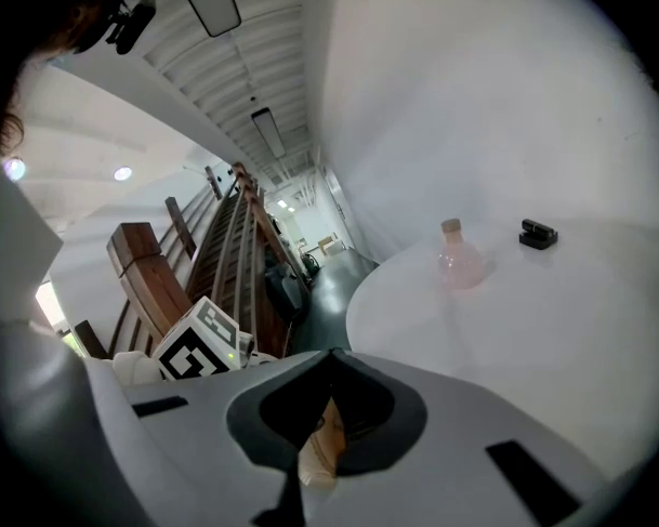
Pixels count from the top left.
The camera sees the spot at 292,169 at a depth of 3.5 m.
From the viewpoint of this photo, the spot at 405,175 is 0.8 m away.
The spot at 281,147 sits 2.1 m from the camera.
